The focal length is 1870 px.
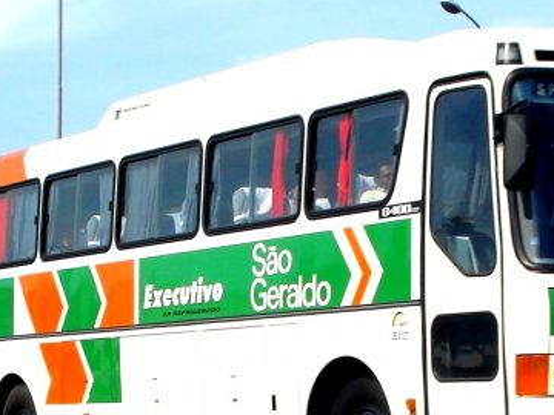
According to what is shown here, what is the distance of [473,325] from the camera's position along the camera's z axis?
13.1m

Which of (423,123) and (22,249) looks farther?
(22,249)

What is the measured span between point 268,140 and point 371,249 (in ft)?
6.79

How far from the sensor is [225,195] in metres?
16.4

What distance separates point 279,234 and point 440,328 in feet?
8.07

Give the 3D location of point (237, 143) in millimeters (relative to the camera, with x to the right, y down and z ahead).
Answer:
(-345, -562, 16447)

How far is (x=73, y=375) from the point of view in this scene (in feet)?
61.8

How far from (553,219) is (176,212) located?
5153mm

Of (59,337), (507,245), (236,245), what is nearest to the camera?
(507,245)

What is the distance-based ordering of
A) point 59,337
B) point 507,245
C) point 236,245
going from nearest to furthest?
point 507,245 → point 236,245 → point 59,337

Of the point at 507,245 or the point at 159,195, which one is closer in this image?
the point at 507,245

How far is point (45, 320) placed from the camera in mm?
19386

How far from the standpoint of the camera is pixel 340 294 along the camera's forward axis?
14.6 metres

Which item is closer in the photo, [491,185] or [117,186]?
[491,185]

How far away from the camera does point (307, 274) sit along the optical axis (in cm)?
1508

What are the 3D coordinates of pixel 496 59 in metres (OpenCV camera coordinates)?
(1.56, -1.06, 13.23)

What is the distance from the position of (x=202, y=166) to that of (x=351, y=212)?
265 centimetres

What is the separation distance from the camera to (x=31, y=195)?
793 inches

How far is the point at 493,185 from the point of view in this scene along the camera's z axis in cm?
1305

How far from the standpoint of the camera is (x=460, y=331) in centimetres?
1326

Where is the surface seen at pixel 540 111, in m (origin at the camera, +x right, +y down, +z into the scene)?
(1.87, -0.68, 13.15)

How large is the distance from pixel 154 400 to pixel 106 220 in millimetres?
2077

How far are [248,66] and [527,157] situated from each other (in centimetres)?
476
